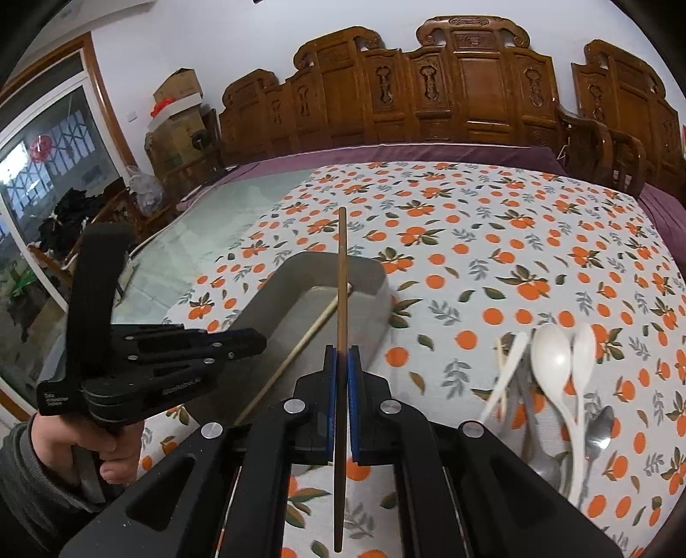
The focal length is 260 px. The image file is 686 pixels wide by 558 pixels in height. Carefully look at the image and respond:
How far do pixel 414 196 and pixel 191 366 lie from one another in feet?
1.417

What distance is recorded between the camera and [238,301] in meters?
0.353

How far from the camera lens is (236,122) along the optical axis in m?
1.496

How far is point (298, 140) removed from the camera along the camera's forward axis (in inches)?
53.71

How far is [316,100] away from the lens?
1173 mm

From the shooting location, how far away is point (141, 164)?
1.520 m

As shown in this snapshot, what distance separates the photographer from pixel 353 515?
141mm

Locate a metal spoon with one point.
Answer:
[598,425]

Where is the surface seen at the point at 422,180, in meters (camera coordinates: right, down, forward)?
(0.163, -0.219, 0.480)

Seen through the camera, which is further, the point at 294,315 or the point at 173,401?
the point at 294,315

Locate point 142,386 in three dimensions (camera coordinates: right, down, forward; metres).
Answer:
(-0.096, 0.047, 0.095)

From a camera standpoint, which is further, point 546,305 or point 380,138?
point 380,138

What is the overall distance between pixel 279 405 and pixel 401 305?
214mm

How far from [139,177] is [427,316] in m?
2.106

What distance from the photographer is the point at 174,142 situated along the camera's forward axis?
1400 millimetres

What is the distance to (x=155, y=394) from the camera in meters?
0.101

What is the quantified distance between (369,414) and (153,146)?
224.2 centimetres

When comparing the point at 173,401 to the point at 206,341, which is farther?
the point at 206,341
